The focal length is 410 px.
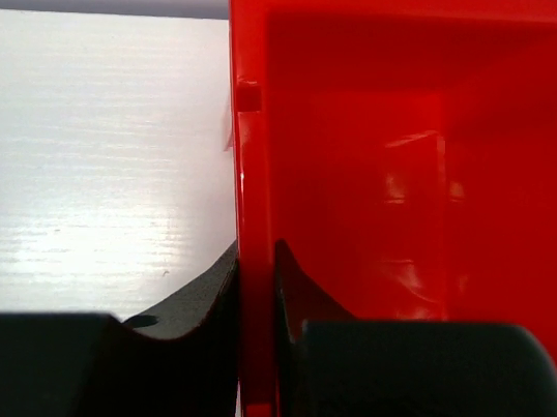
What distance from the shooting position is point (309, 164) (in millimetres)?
194

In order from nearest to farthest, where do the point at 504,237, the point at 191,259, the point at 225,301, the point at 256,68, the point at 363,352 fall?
the point at 363,352 → the point at 225,301 → the point at 256,68 → the point at 504,237 → the point at 191,259

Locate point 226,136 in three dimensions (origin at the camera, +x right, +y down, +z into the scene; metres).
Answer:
(-0.026, -0.036, 0.200)

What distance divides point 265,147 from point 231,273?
3.7 centimetres

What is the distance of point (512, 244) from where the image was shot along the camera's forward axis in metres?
0.17

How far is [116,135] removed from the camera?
19.3cm

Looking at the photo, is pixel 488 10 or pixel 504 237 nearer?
pixel 488 10

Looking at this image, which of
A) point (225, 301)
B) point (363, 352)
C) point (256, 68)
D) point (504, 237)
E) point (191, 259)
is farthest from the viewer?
point (191, 259)

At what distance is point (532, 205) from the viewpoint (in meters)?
0.16

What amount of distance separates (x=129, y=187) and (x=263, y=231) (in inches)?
4.06

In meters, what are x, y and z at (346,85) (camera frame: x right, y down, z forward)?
(0.032, -0.057, 0.187)

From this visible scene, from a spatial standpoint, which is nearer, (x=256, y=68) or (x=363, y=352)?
(x=363, y=352)

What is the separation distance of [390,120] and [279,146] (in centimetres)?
5.7

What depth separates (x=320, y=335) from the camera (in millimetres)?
34

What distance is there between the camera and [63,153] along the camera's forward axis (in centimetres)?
18.9

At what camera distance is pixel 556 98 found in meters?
0.15

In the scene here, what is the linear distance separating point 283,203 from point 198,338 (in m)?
0.13

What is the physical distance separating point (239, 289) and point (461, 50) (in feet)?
0.40

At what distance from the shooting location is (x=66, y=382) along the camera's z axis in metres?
0.03

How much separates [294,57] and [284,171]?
0.06 meters

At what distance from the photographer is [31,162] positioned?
0.19 meters

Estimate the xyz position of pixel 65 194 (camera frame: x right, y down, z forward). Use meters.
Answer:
(-0.100, -0.007, 0.188)

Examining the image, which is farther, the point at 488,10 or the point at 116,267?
the point at 116,267
